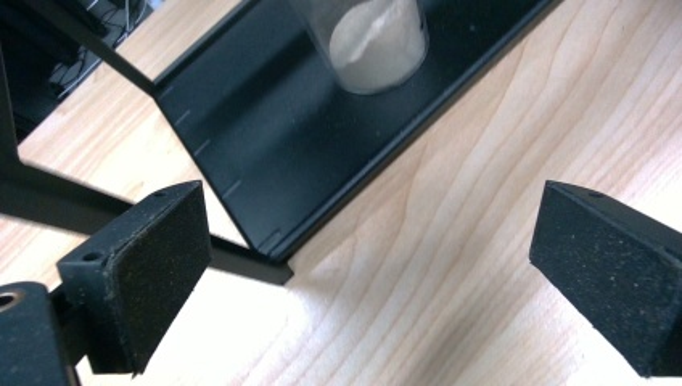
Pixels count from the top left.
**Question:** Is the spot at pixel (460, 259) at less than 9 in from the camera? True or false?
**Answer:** True

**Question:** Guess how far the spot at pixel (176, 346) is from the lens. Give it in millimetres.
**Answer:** 198 mm

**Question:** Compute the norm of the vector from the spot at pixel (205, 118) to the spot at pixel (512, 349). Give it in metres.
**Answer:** 0.230 m

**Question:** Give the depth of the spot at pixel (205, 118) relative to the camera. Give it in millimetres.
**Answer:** 249 mm

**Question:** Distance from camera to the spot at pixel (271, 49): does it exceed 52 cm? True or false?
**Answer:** False

